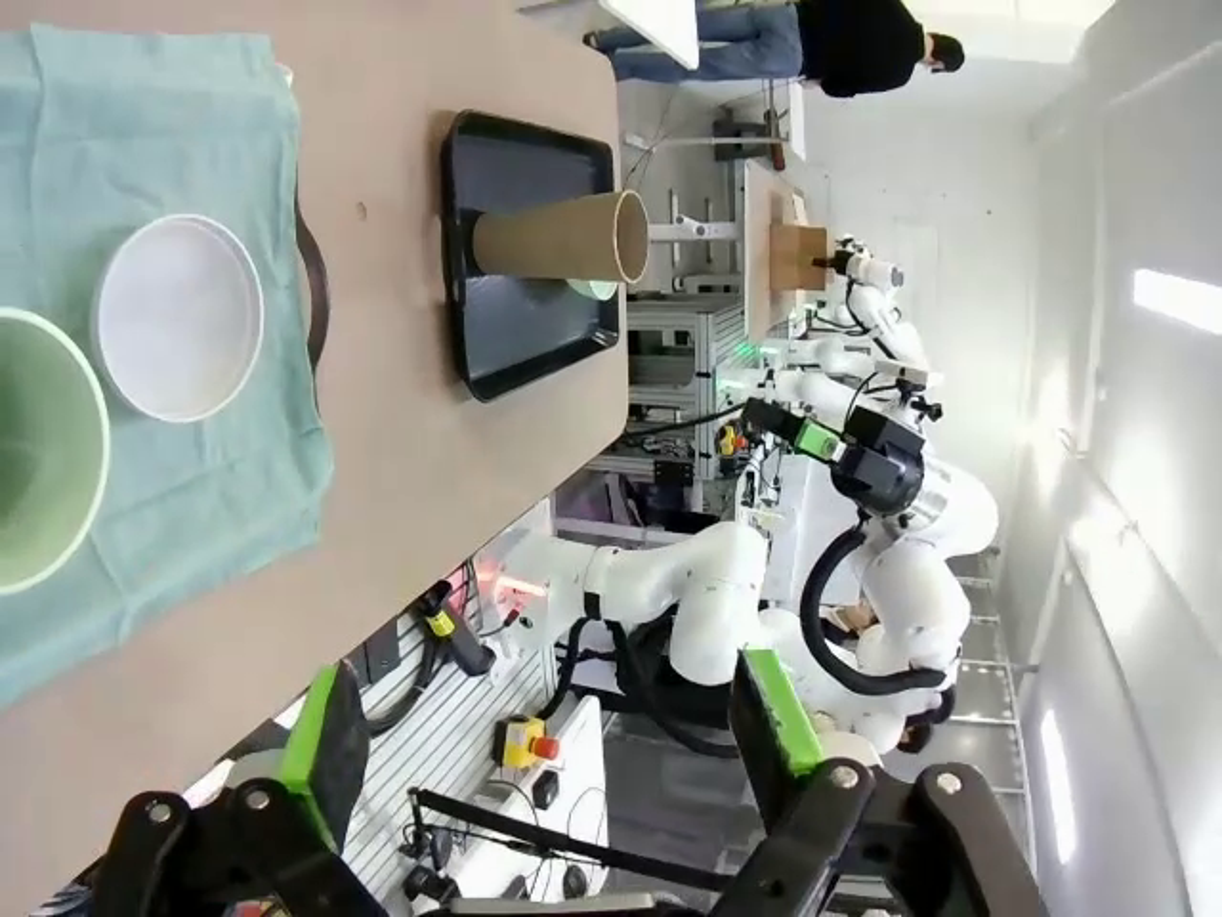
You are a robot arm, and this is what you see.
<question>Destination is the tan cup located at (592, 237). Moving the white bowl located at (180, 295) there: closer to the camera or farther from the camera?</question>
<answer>farther</answer>
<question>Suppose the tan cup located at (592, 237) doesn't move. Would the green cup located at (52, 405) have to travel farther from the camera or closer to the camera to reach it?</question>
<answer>farther</answer>
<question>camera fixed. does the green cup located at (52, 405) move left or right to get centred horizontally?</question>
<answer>right</answer>
